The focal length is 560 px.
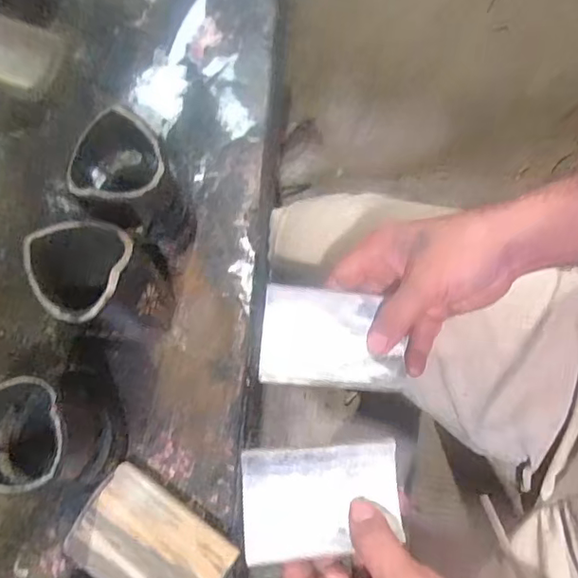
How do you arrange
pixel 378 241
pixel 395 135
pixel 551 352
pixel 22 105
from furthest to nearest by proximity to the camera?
pixel 395 135 → pixel 22 105 → pixel 551 352 → pixel 378 241

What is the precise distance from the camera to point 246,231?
1.511 feet

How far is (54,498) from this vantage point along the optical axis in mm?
393

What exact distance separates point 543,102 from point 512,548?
0.906m

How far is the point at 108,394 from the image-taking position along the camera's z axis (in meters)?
0.423

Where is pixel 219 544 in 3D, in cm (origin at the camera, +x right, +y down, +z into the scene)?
(-4.5, 16.6, 35.5)

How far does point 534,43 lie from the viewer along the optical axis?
1.040 m

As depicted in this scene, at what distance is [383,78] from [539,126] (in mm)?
321

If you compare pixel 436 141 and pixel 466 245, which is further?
pixel 436 141

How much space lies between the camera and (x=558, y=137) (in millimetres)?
1077

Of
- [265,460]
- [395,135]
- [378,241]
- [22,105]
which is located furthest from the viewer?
[395,135]

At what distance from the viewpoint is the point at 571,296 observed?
43.3cm

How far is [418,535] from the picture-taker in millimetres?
856

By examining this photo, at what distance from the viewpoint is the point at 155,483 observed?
0.385 m

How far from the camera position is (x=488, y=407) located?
462 millimetres

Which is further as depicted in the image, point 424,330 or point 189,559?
point 424,330

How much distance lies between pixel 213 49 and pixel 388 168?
24.62 inches

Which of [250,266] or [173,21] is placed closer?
[250,266]

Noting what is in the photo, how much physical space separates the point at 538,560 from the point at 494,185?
83.5 cm

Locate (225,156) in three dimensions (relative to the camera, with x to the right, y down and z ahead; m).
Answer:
(-0.052, -0.111, 0.488)

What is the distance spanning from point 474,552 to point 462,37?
0.890m

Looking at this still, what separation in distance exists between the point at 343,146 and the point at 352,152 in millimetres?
21

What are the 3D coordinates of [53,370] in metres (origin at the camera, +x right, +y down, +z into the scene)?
(-0.179, 0.063, 0.435)
